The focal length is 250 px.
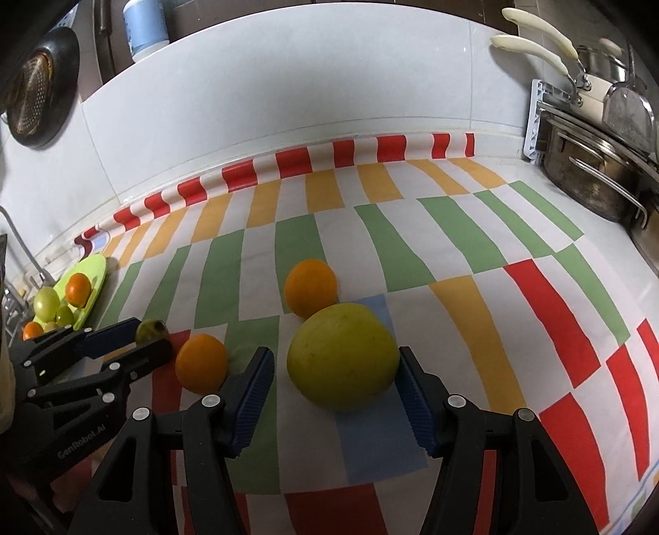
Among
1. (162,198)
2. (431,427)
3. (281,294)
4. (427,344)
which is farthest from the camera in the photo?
(162,198)

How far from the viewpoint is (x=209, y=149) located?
0.944ft

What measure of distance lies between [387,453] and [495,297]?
0.125m

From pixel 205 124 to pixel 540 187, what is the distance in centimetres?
48.4

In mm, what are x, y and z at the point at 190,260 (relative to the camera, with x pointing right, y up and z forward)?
(-142, 22, 223)

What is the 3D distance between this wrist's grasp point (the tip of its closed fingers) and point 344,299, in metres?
0.047

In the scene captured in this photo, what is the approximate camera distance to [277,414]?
120mm

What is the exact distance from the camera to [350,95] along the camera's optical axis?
27.0cm

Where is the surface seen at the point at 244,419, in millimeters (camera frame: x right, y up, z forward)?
(-30, -46, 73)

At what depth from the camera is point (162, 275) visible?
0.214m

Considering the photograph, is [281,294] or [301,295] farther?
[281,294]

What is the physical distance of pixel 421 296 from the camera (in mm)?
162

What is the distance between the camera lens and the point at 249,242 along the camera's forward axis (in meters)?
0.227

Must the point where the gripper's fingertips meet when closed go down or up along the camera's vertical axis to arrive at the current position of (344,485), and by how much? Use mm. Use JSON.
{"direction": "down", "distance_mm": 58}

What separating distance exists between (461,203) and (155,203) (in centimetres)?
40.5

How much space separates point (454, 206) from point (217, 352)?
0.807ft

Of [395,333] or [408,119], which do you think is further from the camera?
[408,119]

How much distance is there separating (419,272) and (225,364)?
5.60 inches

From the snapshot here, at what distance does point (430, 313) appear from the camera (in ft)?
0.499

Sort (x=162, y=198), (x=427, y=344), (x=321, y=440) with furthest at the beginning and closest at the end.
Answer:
(x=162, y=198) > (x=427, y=344) > (x=321, y=440)

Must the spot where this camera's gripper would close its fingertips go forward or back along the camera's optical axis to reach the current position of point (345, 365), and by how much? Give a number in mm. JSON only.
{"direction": "back", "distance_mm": 37}

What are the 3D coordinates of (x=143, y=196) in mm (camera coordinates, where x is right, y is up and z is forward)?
(-290, 132, 291)

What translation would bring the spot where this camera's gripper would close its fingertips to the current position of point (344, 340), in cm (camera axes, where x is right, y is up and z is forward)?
(0.3, 1.4, -3.3)

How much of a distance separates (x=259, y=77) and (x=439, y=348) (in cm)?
34.9

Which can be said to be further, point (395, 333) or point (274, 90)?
point (274, 90)

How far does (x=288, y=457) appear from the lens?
0.103 metres

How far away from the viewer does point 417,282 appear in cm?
17.1
